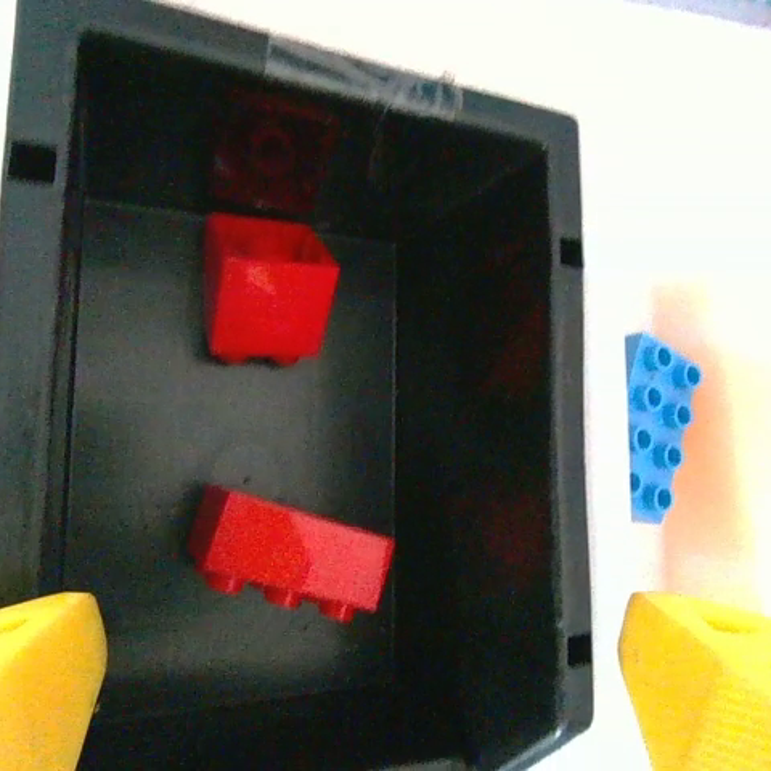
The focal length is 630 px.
In the camera image, which side of the gripper is the blue brick near (664, 378) on: left or right? Right
Which way does the black bin near (428, 432) have to go in the picture to reach the small red lego near (281, 550)? Up or down? Down
In this photo, is the black bin near (428, 432) on the right or the left side of the gripper? Right
The small red lego near (281, 550) right of hand? No
